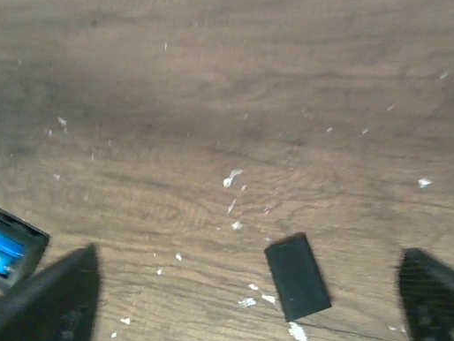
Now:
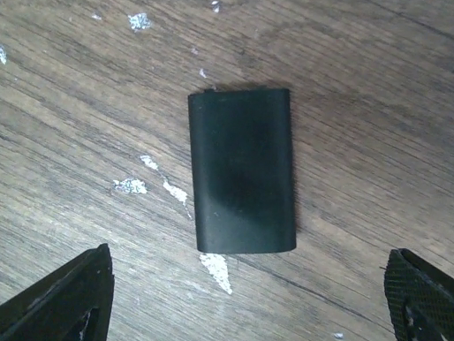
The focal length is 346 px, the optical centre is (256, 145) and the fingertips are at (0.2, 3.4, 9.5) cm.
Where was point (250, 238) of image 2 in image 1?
[308, 306]
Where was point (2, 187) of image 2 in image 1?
[183, 324]
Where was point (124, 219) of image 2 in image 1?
[246, 321]
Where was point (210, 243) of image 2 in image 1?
[291, 315]
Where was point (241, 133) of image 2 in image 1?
[290, 259]
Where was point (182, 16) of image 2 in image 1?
[254, 218]
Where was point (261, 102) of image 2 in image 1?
[295, 243]
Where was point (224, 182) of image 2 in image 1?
[289, 283]
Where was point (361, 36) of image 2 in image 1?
[327, 205]
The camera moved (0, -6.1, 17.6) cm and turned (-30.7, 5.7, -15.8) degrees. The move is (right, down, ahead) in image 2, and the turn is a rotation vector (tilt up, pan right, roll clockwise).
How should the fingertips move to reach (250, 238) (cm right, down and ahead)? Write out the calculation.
Same point in image 1: (308, 306)
Lens distortion: small
Corrected for the turn = (308, 306) rotated by (30.7, -5.7, 15.8) degrees = (253, 114)
Disparity in y = 114 - 238 = -124 px
Pixels from centre = 114 - 145 = -31 px
Depth = (focal length * move down - pixels from centre * move ahead) / disparity = (346 * (-6.1) - (-31) * 17.6) / (-124) = (-2110.6 - (-545.6)) / (-124) = -1565 / (-124) = 12.6 cm
Right of the camera = (x - centre x) * depth / focal length = (250 - 256) * 12.6 / 346 = -0.2 cm
Down from the camera = (y - centre y) * depth / focal length = (238 - 145) * 12.6 / 346 = 3.4 cm
From the fingertips = (right, down, depth) - fingertips = (-0.2, 3.4, 12.6) - (0.2, 3.4, 9.5) = (-0.4, 0.0, 3.1) cm
Would the fingertips close on that exact spot? no
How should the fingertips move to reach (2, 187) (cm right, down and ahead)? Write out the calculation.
Same point in image 1: (183, 324)
Lens distortion: small
Corrected for the turn = (183, 324) rotated by (30.7, -5.7, 15.8) degrees = (136, 100)
Disparity in x = 136 - 2 = 134 px
Pixels from centre = 136 - 256 = -120 px
Depth = (focal length * move right - pixels from centre * move ahead) / disparity = (346 * 0 - (-120) * 17.6) / 134 = (0 - (-2112)) / 134 = 2112 / 134 = 15.8 cm
Right of the camera: about -11.8 cm
Down from the camera: about 1.9 cm
From the fingertips = (right, down, depth) - fingertips = (-11.8, 1.9, 15.8) - (0.2, 3.4, 9.5) = (-12.0, -1.5, 6.3) cm
Would the fingertips close on that exact spot? no
